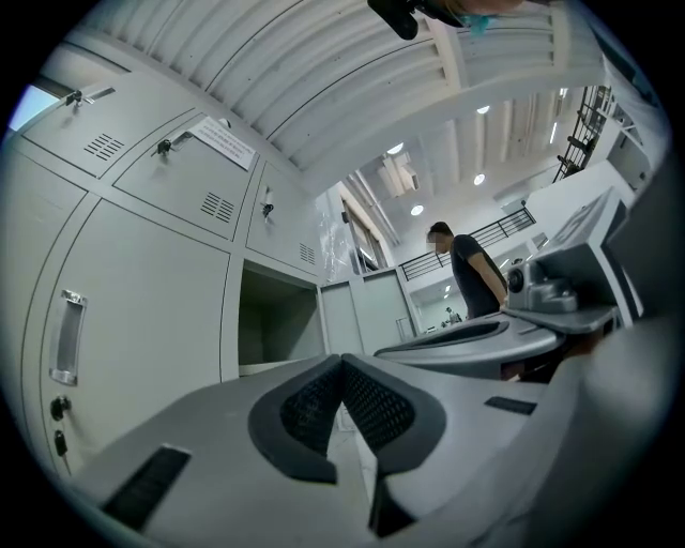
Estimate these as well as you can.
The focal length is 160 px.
* **the point at (407, 174) camera distance:** 4.2m
* **the open locker camera depth:** 0.6m
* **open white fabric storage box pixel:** Not in the image
